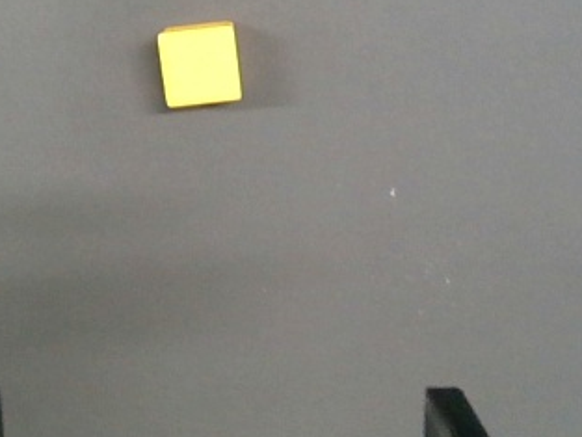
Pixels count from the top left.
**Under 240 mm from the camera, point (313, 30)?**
nope

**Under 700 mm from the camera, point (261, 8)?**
yep

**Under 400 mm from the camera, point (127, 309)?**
nope

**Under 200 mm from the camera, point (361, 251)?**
nope

